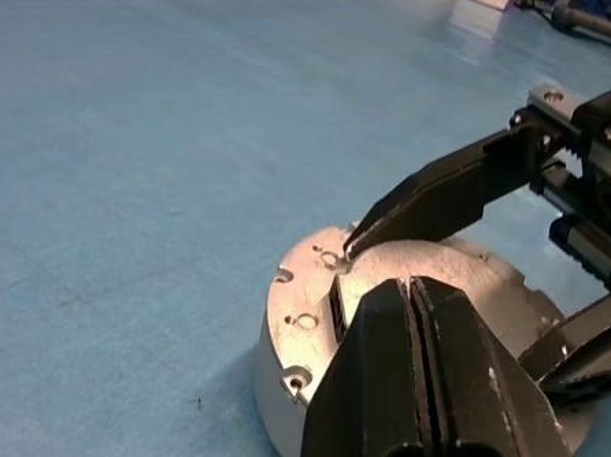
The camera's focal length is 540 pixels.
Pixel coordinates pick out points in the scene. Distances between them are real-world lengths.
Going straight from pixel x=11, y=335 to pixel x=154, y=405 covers two inches.
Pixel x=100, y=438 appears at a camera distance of six inches.
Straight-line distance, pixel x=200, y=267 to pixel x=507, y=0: thirty-four inches.
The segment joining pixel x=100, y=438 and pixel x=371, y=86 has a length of thirteen inches.
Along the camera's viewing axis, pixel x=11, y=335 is six inches out.
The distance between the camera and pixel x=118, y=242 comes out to eight inches.
